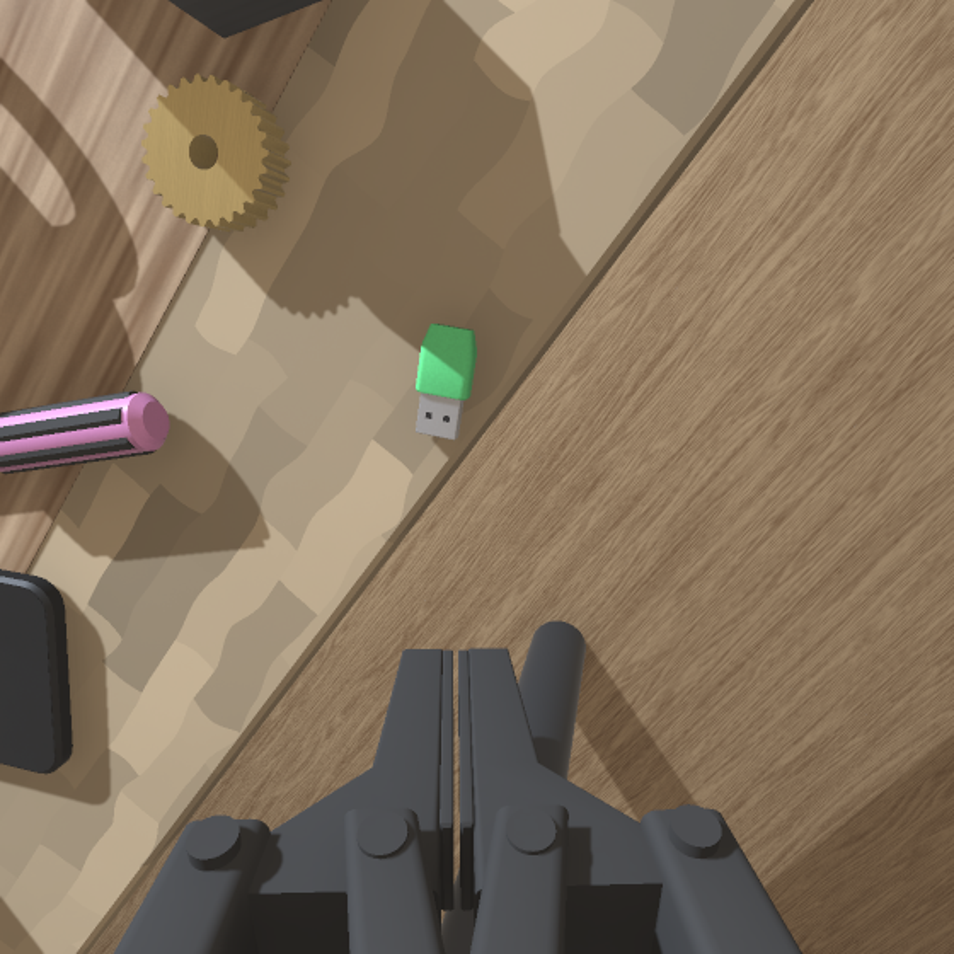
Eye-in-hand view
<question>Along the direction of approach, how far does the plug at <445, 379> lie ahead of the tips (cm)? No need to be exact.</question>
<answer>12 cm</answer>
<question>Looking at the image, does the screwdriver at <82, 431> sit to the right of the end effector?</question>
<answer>nope</answer>
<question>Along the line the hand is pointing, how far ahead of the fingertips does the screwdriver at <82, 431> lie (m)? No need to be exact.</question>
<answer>0.13 m</answer>
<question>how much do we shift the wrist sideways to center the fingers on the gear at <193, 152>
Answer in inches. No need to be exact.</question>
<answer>left by 3 in</answer>
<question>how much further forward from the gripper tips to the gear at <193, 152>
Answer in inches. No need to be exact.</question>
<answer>6 in</answer>
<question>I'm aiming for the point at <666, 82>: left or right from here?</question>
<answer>right</answer>
